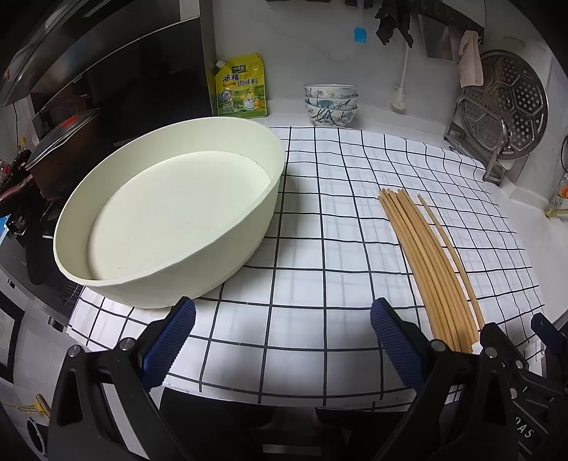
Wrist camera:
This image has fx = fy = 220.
<question>From the camera, how far is the large cream round basin @ (170, 227)?</question>
<answer>approximately 214 mm</answer>
<question>depth from camera for the yellow-green seasoning pouch @ (241, 87)</question>
<answer>approximately 438 mm</answer>
<question>Check which of the point at (241, 377) and the point at (397, 299) is farther from the camera.</question>
<answer>the point at (397, 299)</answer>
